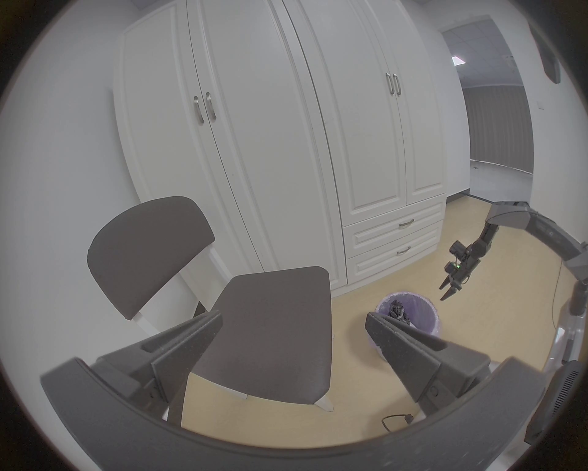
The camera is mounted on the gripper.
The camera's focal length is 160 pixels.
In camera coordinates, the surface at (366, 97) has a depth of 488 mm.
Of the surface at (169, 235) and the surface at (390, 141), the one sitting further away is the surface at (390, 141).
The scene depth at the surface at (167, 176) is 480 mm.
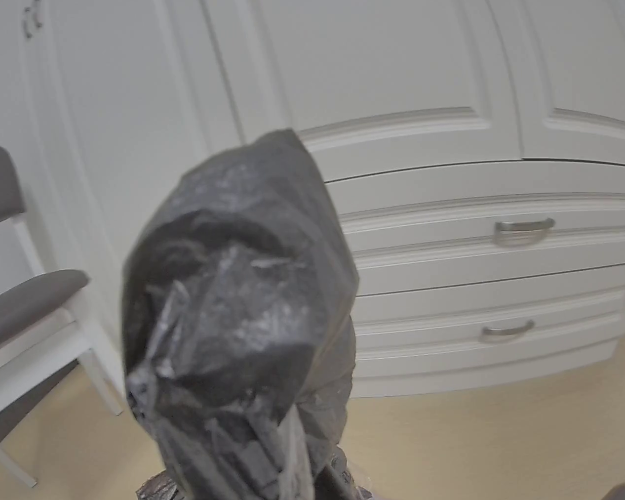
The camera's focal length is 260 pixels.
In camera coordinates, the surface at (483, 428) has a depth of 375 mm.
Of the surface at (100, 207) and the surface at (442, 138), the one sitting further away is the surface at (100, 207).
The scene depth at the surface at (443, 317) is 425 mm.
